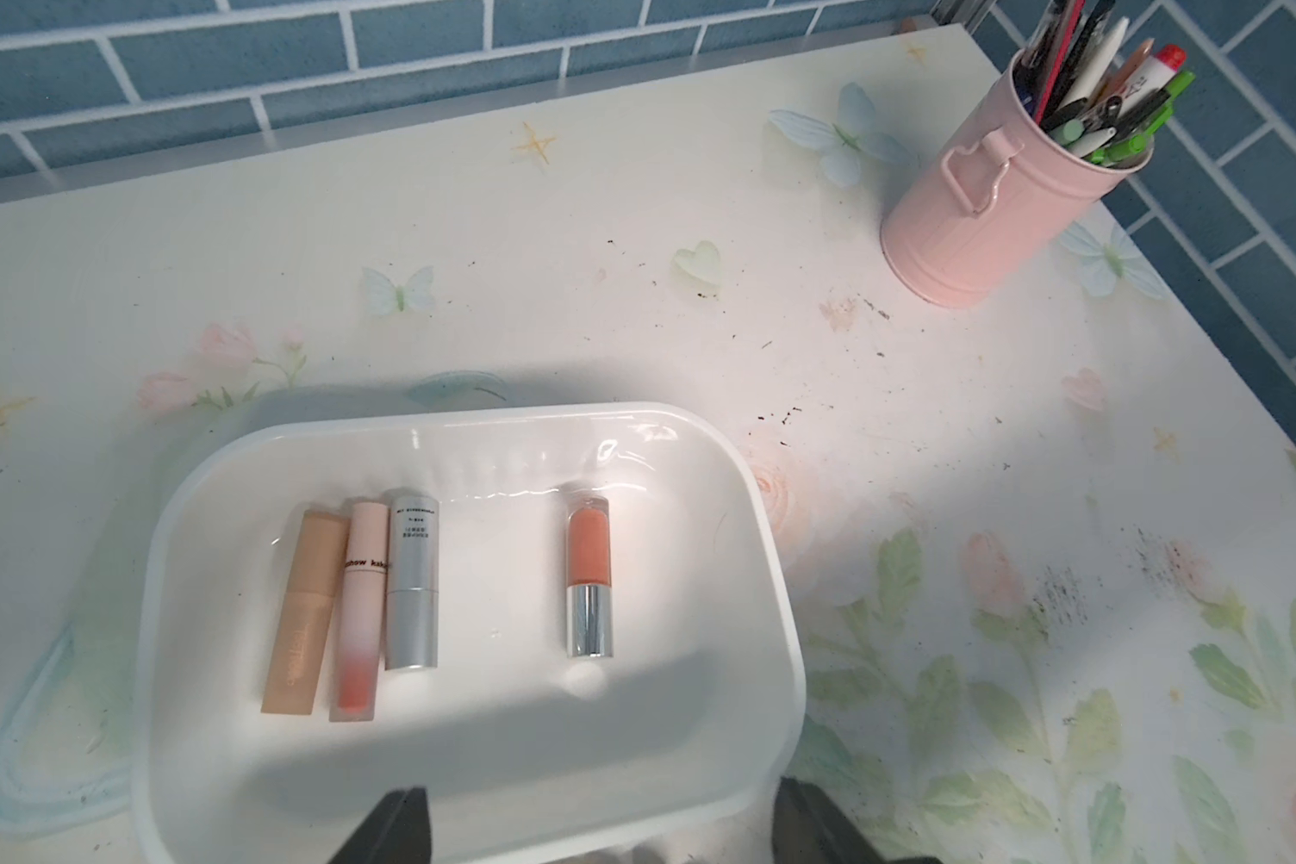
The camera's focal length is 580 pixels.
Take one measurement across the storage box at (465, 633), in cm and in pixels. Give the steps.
Actual size ≈ 24.7 cm
Opposite edges: (134, 705), (779, 566)
Apparent size = √((779 − 134)² + (705 − 566)²) = 660 px
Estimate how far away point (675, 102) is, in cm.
43.7
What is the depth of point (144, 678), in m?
0.199
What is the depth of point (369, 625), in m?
0.262
